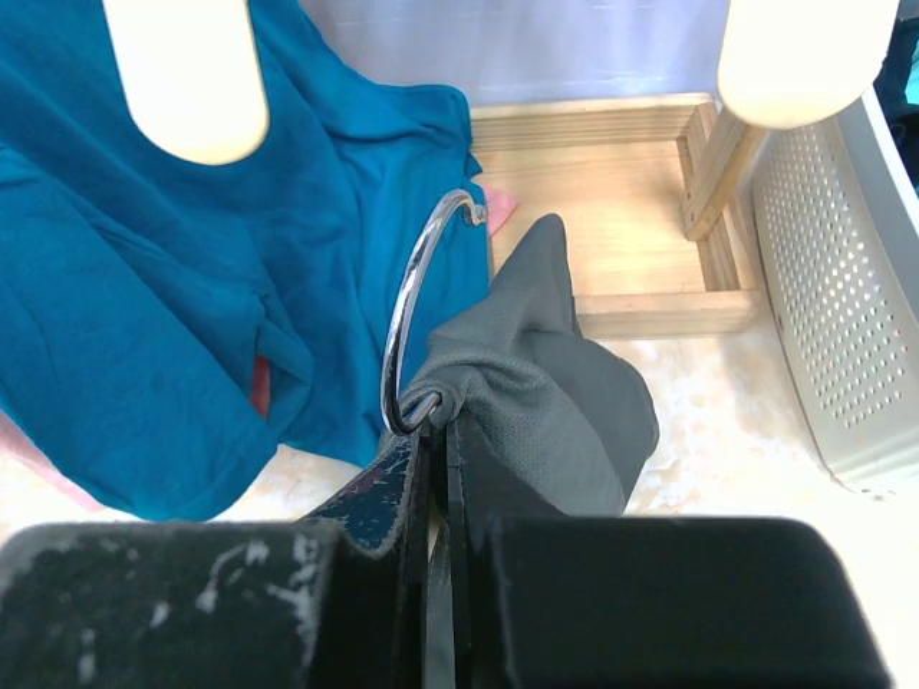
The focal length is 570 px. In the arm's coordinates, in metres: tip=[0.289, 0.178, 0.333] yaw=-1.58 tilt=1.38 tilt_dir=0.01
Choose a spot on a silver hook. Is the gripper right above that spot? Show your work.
Silver hook: at (397, 424)
Where the gripper would land: (445, 425)
Offset right in the image ≈ -0.008 m
Offset up in the image ≈ -0.008 m
Image right, in the arm's axes = (cos(yaw), sin(yaw)) = (cos(-1.58), sin(-1.58)) = (-0.009, -1.000)
Image up, in the arm's axes = (-sin(yaw), cos(yaw)) = (1.000, -0.009)
Move = offset right × image right + offset up × image up = -0.008 × (-0.009, -1.000) + (-0.008) × (1.000, -0.009) = (-0.008, 0.008) m
Goal = tip + move = (0.289, 0.178) + (-0.008, 0.008) = (0.281, 0.186) m
Length of the move = √((-0.008)² + 0.008²) = 0.011 m
Lined up (within 0.02 m)? 0.011 < 0.02, so yes
